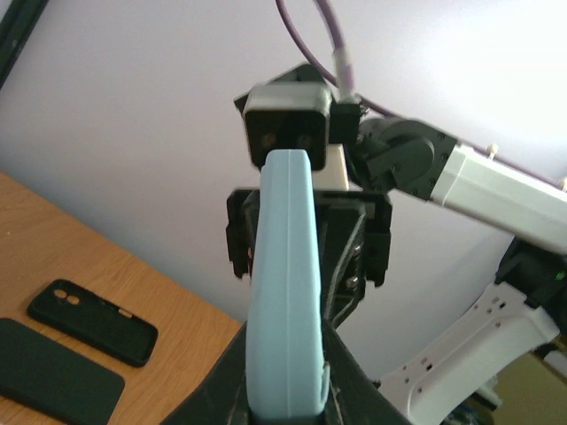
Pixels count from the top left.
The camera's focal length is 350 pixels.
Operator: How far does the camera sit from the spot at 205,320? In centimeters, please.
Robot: The z-distance from the camera to the spot at 205,320 is 59.9 centimeters.
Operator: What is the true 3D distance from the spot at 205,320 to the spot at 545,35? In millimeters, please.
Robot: The real-world distance between the spot at 205,320 and the spot at 545,35 is approximately 769 millimeters.
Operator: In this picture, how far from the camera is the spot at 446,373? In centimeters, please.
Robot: The spot at 446,373 has a depth from the camera of 37.6 centimeters.
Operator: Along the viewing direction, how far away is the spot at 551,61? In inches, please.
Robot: From where the picture was taken, the spot at 551,61 is about 23.9 inches away.
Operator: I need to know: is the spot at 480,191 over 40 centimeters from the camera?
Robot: No.
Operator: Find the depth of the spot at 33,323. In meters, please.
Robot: The range from the camera to the spot at 33,323 is 0.382 meters.
